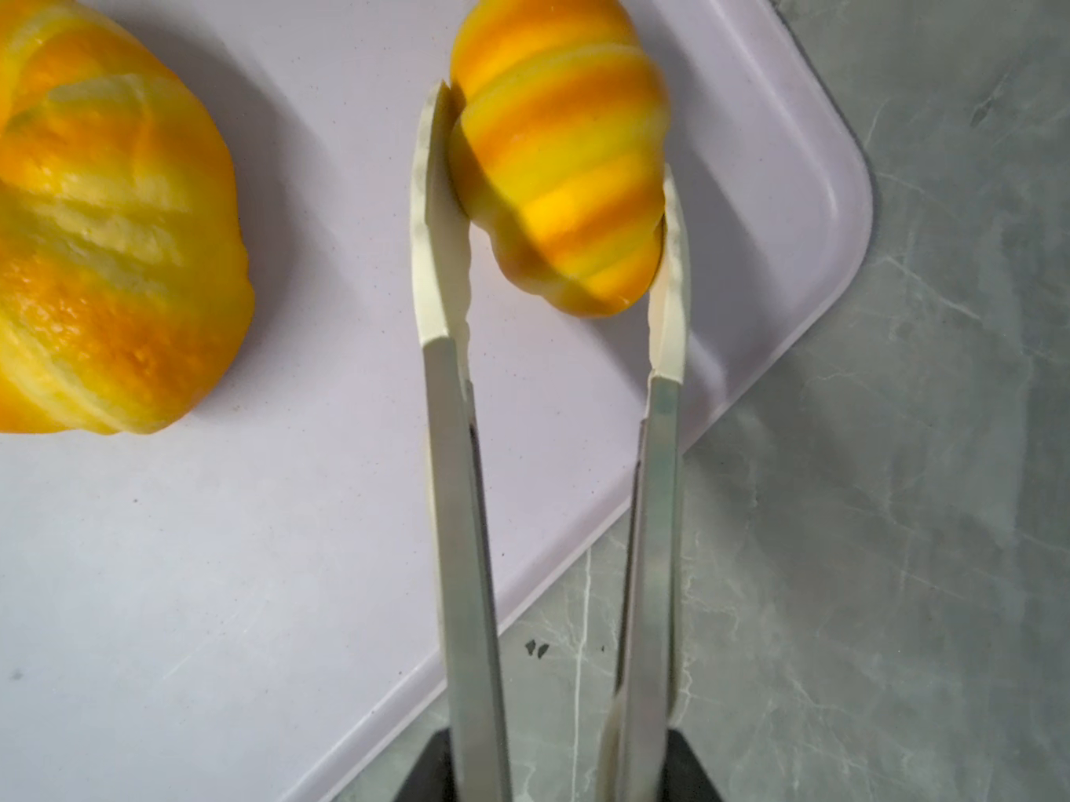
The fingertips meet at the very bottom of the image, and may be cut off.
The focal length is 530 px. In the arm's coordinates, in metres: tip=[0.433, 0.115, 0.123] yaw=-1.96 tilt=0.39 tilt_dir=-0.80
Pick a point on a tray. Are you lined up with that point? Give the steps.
Tray: at (101, 649)
Spot straight below the gripper: (546, 756)
Gap right in the image ≈ -0.135 m
Gap up in the image ≈ -0.019 m (measured in the arm's xy plane; from this camera angle, the point appears above the landing spot)
Image right, in the arm's axes = (cos(yaw), sin(yaw)) = (cos(-1.96), sin(-1.96)) = (-0.379, -0.925)
Image up, in the arm's axes = (-sin(yaw), cos(yaw)) = (0.925, -0.379)
Move = gap right × image right + gap up × image up = -0.135 × (-0.379, -0.925) + (-0.019) × (0.925, -0.379) = (0.034, 0.132) m
Goal = tip + move = (0.433, 0.115) + (0.034, 0.132) = (0.467, 0.247) m
Length of the move = √(0.034² + 0.132²) = 0.136 m
Lined up (within 0.02 m)? 0.136 ≥ 0.02, so no
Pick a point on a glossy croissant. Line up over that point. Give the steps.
Glossy croissant: at (556, 142)
Spot straight below the gripper: (546, 756)
Gap right in the image ≈ 0.009 m
Gap up in the image ≈ 0.114 m
Image right, in the arm's axes = (cos(yaw), sin(yaw)) = (cos(-1.96), sin(-1.96)) = (-0.379, -0.925)
Image up, in the arm's axes = (-sin(yaw), cos(yaw)) = (0.925, -0.379)
Move = gap right × image right + gap up × image up = 0.009 × (-0.379, -0.925) + 0.114 × (0.925, -0.379) = (0.102, -0.052) m
Goal = tip + move = (0.433, 0.115) + (0.102, -0.052) = (0.535, 0.063) m
Length of the move = √(0.102² + (-0.052)²) = 0.114 m
Already lined up (within 0.02 m)? 0.114 ≥ 0.02, so no
